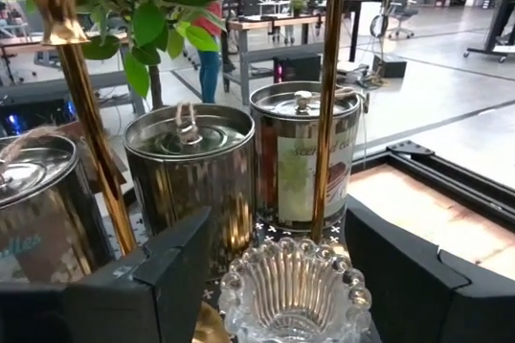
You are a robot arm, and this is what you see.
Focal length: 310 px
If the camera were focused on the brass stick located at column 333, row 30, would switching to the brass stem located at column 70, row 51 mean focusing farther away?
No.
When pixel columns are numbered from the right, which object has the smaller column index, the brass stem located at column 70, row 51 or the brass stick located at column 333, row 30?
The brass stick.
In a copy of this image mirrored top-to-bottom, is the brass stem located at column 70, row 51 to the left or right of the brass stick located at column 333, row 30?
Left.
